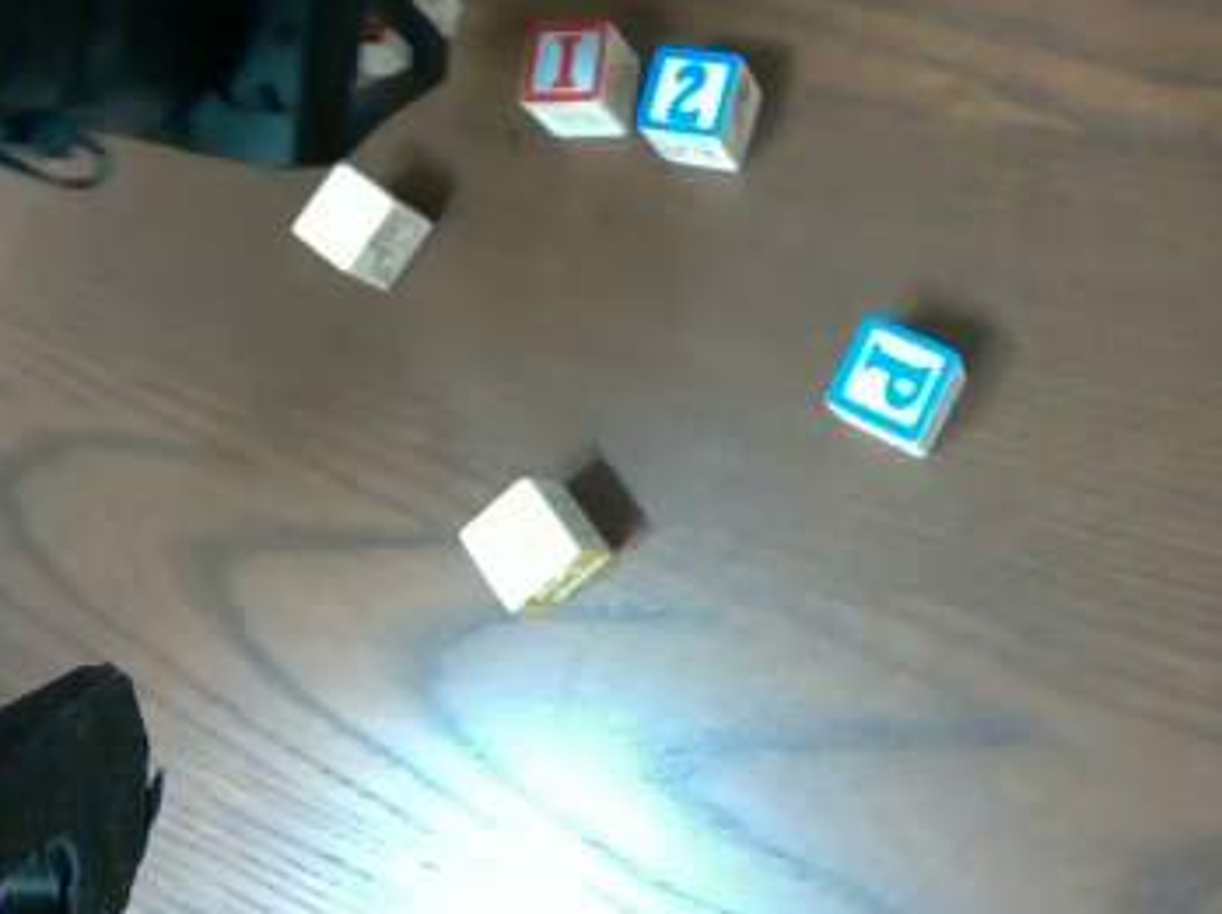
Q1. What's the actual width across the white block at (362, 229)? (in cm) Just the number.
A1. 3.9

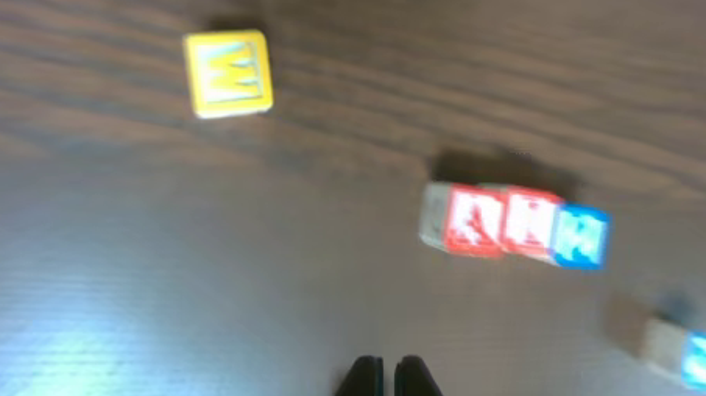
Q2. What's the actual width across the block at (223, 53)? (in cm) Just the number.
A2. 3.1

